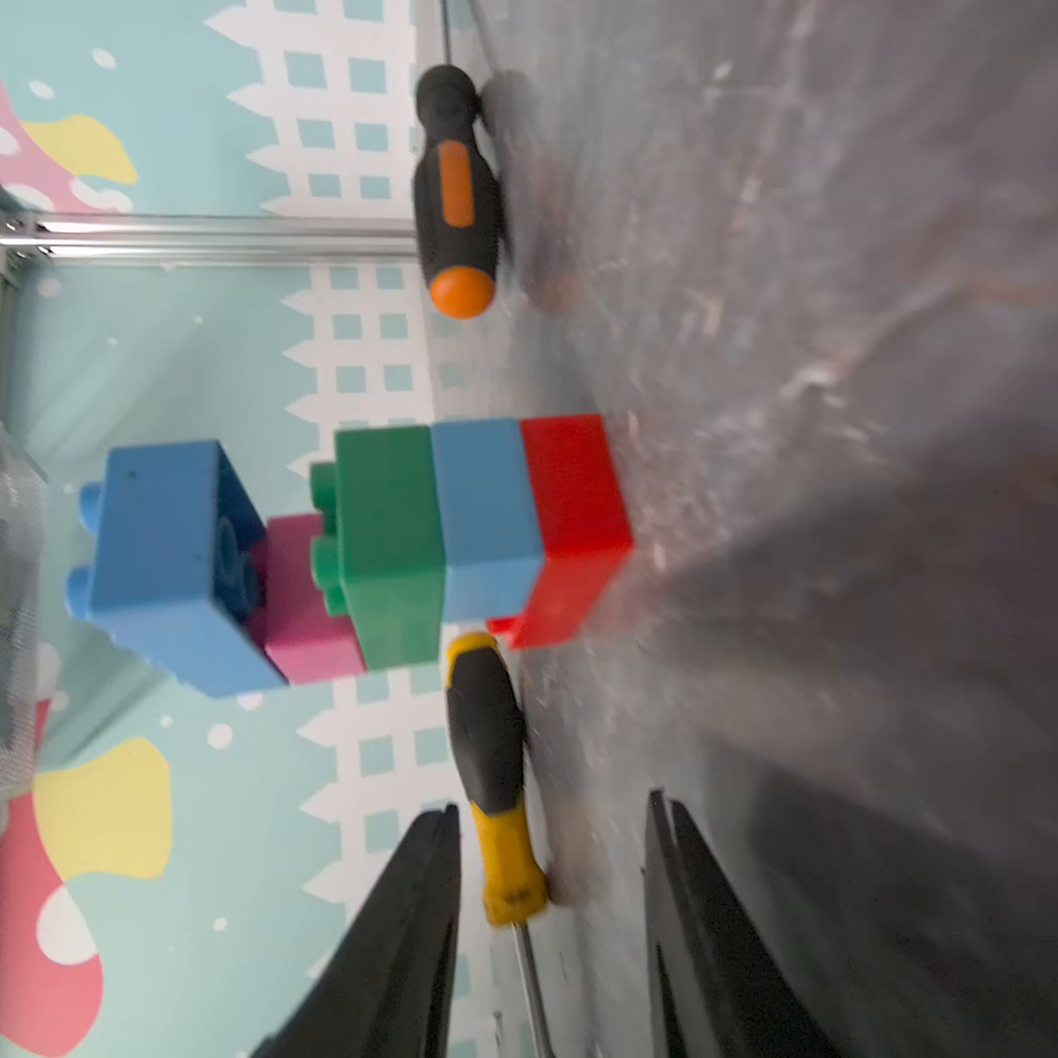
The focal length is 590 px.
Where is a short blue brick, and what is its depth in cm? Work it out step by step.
Position in the image: (489, 519)
Edges: (441, 522), (537, 516)
Size in pixels = √((537 - 441)² + (522 - 516)²) = 96 px
Real size ≈ 1.9 cm
Depth = focal length · real size / size in pixels = 590 · 1.9 / 96 = 11.7 cm
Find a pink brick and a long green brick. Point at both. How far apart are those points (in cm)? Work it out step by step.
Pink brick: at (313, 651), depth ≈ 13.2 cm
Long green brick: at (377, 556), depth ≈ 11.1 cm
Gap in the image plane ≈ 2.9 cm
Depth gap = 13.2 - 11.1 = 2.1 cm
Straight-line distance = √(gap in the image plane² + depth gap²) = √(2.9² + 2.1²) = 3.6 cm
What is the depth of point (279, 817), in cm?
52.6
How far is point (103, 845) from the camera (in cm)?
49.5
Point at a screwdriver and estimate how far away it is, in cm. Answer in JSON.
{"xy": [454, 185], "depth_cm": 20.4}
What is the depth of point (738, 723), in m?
0.088
